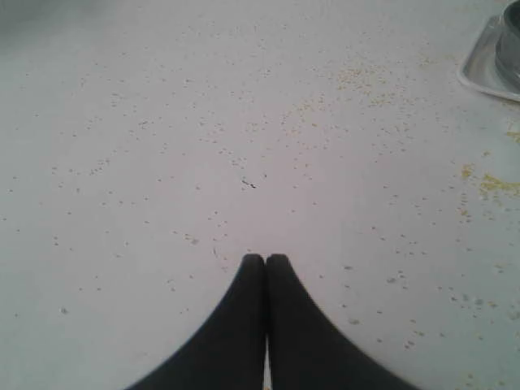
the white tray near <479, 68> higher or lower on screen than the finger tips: Higher
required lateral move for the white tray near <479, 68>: Right
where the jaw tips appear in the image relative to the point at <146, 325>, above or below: Above
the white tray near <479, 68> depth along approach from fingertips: 347 millimetres
